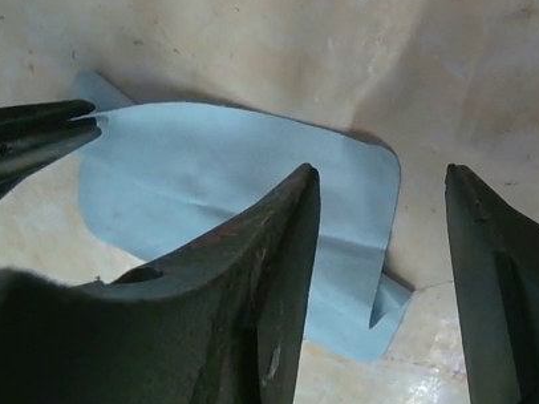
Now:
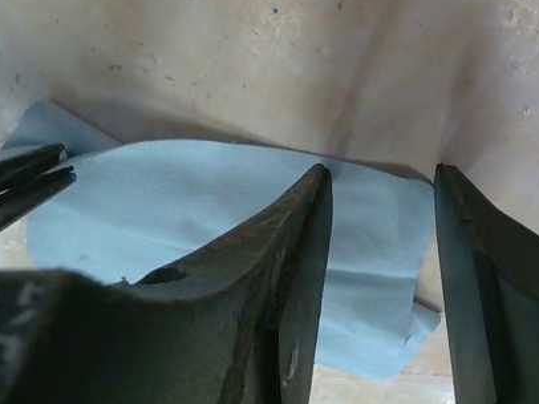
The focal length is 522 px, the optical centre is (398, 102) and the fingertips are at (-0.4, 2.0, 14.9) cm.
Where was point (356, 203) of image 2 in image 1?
[326, 167]
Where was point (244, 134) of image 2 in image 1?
[232, 98]
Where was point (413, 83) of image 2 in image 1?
[365, 50]
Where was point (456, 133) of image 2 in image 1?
[408, 99]
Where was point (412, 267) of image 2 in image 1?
[380, 237]
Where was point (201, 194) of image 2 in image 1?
[198, 152]
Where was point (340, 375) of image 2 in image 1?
[328, 355]
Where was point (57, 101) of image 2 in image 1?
[98, 71]
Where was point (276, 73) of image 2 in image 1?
[255, 44]
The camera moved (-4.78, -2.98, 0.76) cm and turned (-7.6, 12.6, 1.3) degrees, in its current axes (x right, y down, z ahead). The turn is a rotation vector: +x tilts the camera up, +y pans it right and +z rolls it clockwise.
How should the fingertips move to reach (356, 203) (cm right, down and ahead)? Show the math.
Same point in image 1: (326, 167)
Lens distortion: small
Without the rotation = (326, 167) rotated by (7.6, -12.6, -1.3) degrees = (205, 102)
Shift in x = 205 - 356 = -151 px
Pixels from centre = 205 - 398 = -193 px
Depth = (focal length * move right - pixels from centre * move ahead) / shift = (522 * (-4.78) - (-193) * 0.76) / (-151) = (-2495.16 - (-146.68)) / (-151) = -2348.48 / (-151) = 15.6 cm
Right of the camera = (x - centre x) * depth / focal length = (356 - 398) * 15.6 / 522 = -1.3 cm
Down from the camera = (y - centre y) * depth / focal length = (203 - 102) * 15.6 / 522 = 3.0 cm
From the fingertips = (right, down, depth) - fingertips = (-1.3, 3.0, 15.6) - (-0.4, 2.0, 14.9) = (-0.9, 1.0, 0.7) cm
Between the fingers? maybe
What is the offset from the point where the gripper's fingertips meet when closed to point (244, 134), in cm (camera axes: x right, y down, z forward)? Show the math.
Same point in image 1: (232, 98)
Lens distortion: small
Without the rotation = (232, 98) rotated by (7.6, -12.6, -1.3) degrees = (90, 30)
Shift in x = 90 - 244 = -154 px
Pixels from centre = 90 - 398 = -308 px
Depth = (focal length * move right - pixels from centre * move ahead) / shift = (522 * (-4.78) - (-308) * 0.76) / (-154) = (-2495.16 - (-234.08)) / (-154) = -2261.08 / (-154) = 14.7 cm
Right of the camera = (x - centre x) * depth / focal length = (244 - 398) * 14.7 / 522 = -4.3 cm
Down from the camera = (y - centre y) * depth / focal length = (134 - 102) * 14.7 / 522 = 0.9 cm
From the fingertips = (right, down, depth) - fingertips = (-4.3, 0.9, 14.7) - (-0.4, 2.0, 14.9) = (-3.9, -1.1, -0.2) cm
Between the fingers? maybe
